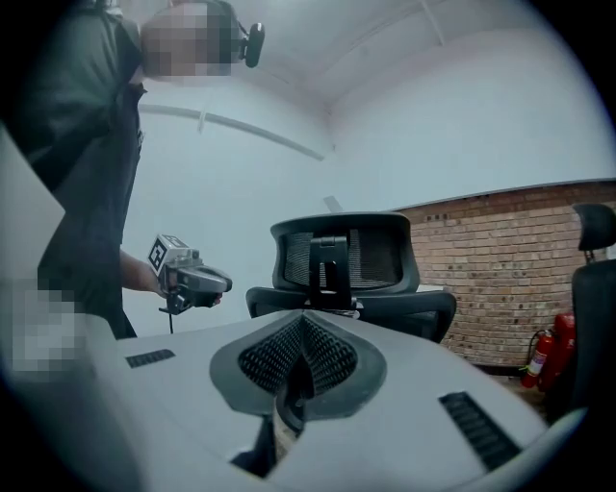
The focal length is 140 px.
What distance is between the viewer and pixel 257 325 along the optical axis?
3.15 inches

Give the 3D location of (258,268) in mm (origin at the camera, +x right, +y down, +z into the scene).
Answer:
(-367, 199, 1101)

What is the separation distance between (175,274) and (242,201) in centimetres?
98.1

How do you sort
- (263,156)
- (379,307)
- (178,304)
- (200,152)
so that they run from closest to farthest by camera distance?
(178,304), (379,307), (200,152), (263,156)

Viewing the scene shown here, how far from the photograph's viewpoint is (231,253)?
987mm

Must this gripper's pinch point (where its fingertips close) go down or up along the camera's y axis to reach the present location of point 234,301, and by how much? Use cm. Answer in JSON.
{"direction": "down", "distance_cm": 36.9}

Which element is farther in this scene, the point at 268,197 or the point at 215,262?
the point at 268,197

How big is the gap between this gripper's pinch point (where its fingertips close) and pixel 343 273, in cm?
14.1

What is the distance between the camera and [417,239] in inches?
44.11

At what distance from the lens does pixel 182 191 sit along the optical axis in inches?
31.04

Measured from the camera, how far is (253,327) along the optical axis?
77mm

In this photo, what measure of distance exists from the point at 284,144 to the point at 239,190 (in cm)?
70.7

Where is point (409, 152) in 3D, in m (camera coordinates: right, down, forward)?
(0.927, -0.811, 1.006)

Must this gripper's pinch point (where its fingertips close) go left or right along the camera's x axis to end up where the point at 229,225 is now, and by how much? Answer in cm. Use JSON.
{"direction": "left", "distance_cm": 54.5}

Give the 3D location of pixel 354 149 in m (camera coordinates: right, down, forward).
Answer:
(0.559, -1.066, 1.436)

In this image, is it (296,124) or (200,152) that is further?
(296,124)

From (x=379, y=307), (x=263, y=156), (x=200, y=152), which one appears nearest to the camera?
(x=379, y=307)

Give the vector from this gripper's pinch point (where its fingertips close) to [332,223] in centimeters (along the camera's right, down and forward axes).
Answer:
(5.7, -9.0, 15.6)

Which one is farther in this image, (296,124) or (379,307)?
(296,124)

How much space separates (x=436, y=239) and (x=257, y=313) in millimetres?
1404

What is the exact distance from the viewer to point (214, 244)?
3.013ft

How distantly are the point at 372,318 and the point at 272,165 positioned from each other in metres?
1.361

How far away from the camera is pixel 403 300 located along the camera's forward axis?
0.233 meters

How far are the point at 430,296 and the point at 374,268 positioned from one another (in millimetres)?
125

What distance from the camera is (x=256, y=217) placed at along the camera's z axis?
1.118 metres

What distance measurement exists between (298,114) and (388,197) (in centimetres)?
137.7

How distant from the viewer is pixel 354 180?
147.5cm
